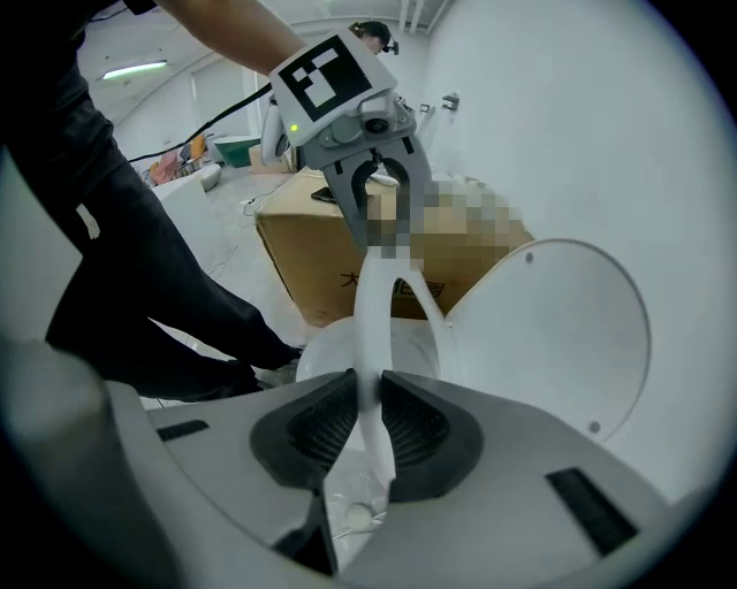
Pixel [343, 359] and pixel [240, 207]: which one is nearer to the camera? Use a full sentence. Checking pixel [343, 359] against pixel [240, 207], the one with less depth is pixel [343, 359].
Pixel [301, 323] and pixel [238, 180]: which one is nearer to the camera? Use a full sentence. Checking pixel [301, 323] against pixel [238, 180], the one with less depth is pixel [301, 323].
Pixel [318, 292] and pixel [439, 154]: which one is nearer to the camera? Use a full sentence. Checking pixel [318, 292] against pixel [439, 154], the one with less depth is pixel [318, 292].
